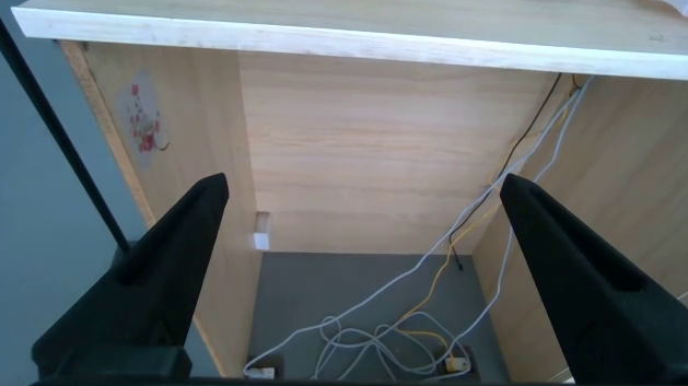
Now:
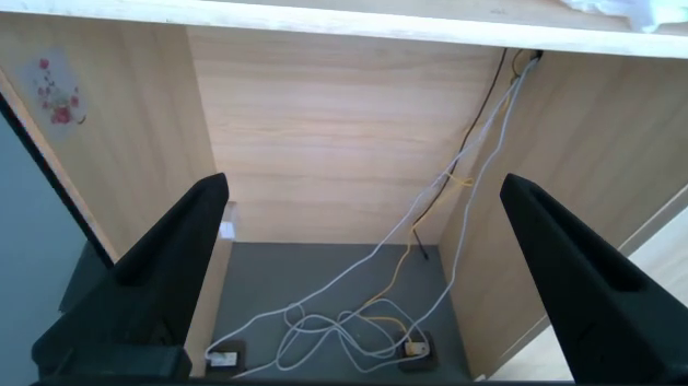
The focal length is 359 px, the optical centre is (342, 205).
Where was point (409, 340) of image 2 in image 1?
[450, 356]
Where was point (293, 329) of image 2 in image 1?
[330, 344]
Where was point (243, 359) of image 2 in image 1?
[281, 375]
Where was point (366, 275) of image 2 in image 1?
[402, 287]
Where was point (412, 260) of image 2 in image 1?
[448, 272]
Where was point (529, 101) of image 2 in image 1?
[590, 114]
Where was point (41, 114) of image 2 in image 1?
[132, 143]
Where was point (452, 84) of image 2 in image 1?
[505, 96]
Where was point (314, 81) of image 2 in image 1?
[364, 92]
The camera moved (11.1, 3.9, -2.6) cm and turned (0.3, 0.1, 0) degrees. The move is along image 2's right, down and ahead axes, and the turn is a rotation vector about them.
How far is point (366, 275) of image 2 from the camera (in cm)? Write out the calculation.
In image 1: (402, 287)
Lens distortion: small
Without the rotation = (402, 287) rotated by (-0.3, -0.1, 0) degrees = (401, 289)
Parallax in x = 401 - 366 = 35 px
Pixels from centre = 401 - 342 = 59 px
Depth = (focal length · move right - pixels from centre · move ahead) / parallax = (359 · 11.1 - 59 · (-2.6)) / 35 = (3984.9 - (-153.4)) / 35 = 4138.3 / 35 = 118.2 cm
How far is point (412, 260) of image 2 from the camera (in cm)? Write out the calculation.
In image 1: (448, 272)
Lens distortion: small
Without the rotation = (448, 272) rotated by (-0.3, -0.1, 0) degrees = (447, 274)
Parallax in x = 447 - 412 = 35 px
Pixels from centre = 447 - 342 = 105 px
Depth = (focal length · move right - pixels from centre · move ahead) / parallax = (359 · 11.1 - 105 · (-2.6)) / 35 = (3984.9 - (-273)) / 35 = 4257.9 / 35 = 121.7 cm
